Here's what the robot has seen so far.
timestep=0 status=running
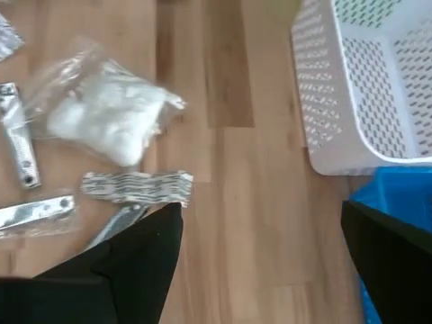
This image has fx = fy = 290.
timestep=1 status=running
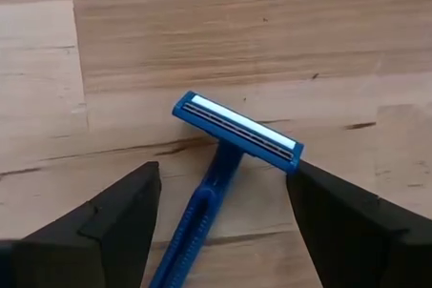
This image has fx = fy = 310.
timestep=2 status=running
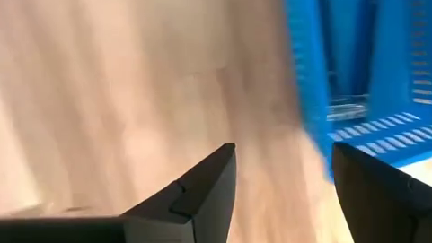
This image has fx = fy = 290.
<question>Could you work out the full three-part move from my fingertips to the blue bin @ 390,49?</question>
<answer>Right by 86 mm, up by 18 mm, forward by 119 mm.</answer>
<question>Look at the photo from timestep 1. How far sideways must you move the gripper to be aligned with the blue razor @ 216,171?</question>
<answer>Left by 4 mm.</answer>
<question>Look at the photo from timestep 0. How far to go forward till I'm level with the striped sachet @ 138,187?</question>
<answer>~100 mm.</answer>
